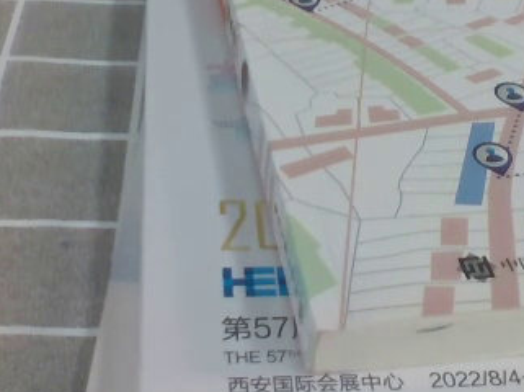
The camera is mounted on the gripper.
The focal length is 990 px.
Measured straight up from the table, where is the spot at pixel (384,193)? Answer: ~0.037 m
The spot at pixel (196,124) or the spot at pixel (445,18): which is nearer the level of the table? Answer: the spot at pixel (196,124)
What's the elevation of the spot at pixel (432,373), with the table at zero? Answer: ~0.019 m
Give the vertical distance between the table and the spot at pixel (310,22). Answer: ~0.038 m
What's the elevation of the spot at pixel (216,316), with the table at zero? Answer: ~0.018 m
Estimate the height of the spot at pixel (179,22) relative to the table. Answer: ~0.018 m
